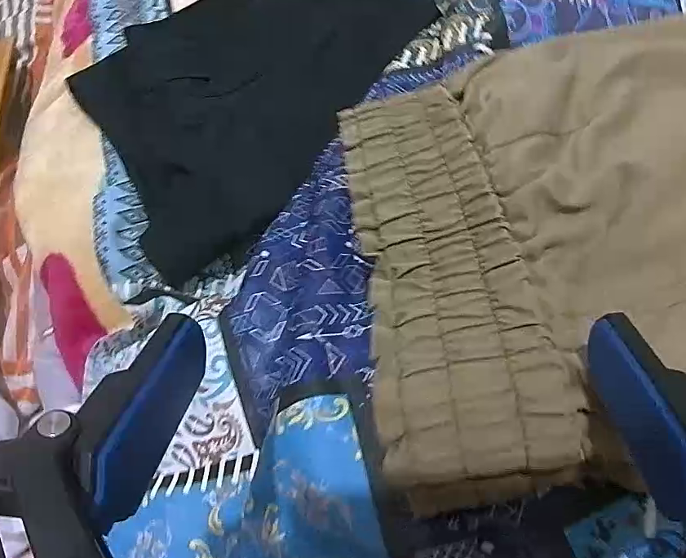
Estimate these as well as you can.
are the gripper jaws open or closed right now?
open
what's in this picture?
A black garment and a tan garment with a gathered elastic waistband lie on colorful patterned fabric, with two blue-padded gripper fingers at the lower edges.
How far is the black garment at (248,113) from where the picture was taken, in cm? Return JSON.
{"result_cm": 34.5}
